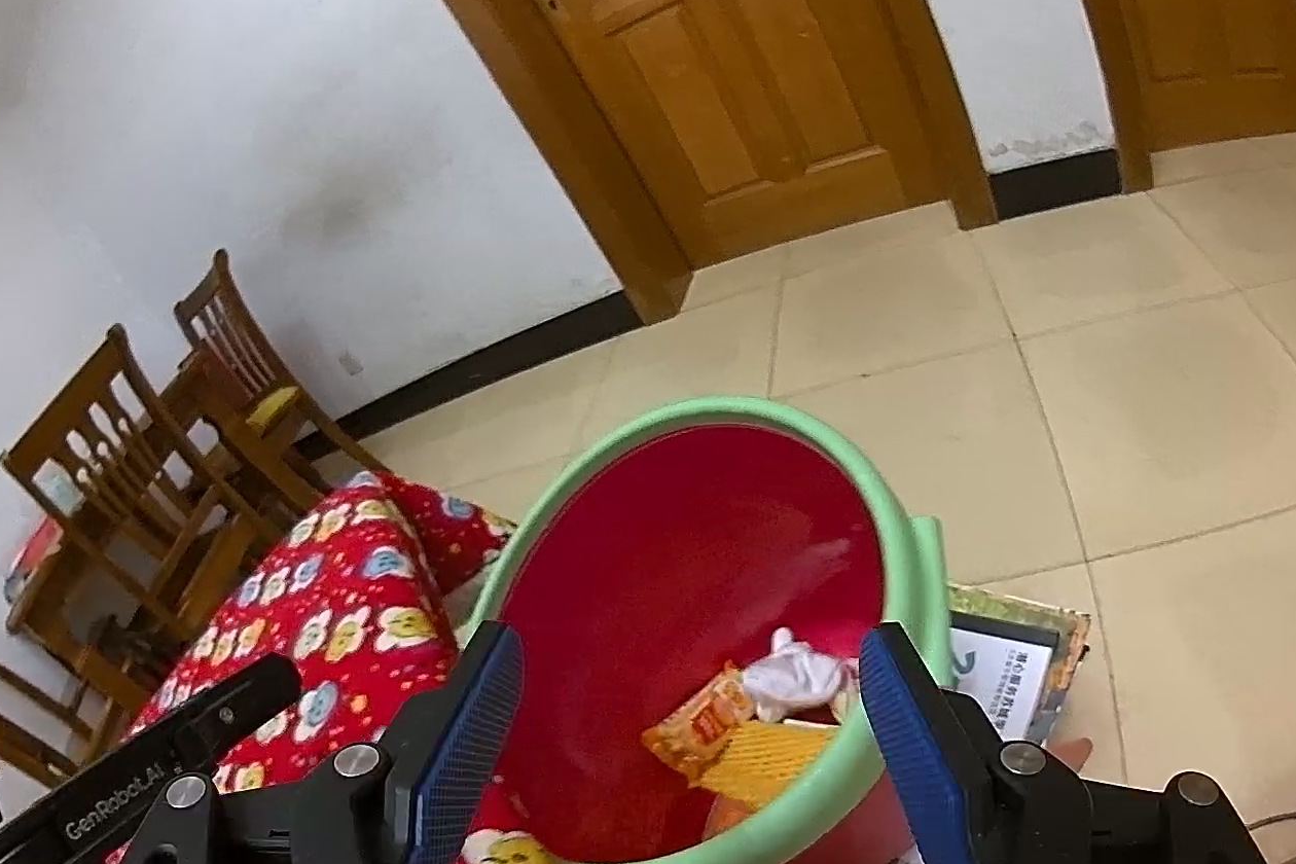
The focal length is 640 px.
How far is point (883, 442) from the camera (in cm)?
102.9
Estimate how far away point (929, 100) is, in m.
1.16
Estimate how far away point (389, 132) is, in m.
1.40
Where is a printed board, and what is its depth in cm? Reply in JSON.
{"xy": [1010, 670], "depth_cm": 39.6}
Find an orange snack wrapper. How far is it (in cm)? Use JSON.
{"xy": [707, 721], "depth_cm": 42.9}
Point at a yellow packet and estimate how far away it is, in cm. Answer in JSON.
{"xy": [774, 757], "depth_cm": 39.8}
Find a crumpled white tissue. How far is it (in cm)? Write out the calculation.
Location: (794, 680)
Edge pixels: (742, 685), (840, 658)
Span in the image = √((840 - 742)² + (685 - 658)²) = 102 px
Real span ≈ 7.4 cm
Distance from the camera = focal length · real span / span in the image = 640 · 7.4 / 102 = 46.4 cm
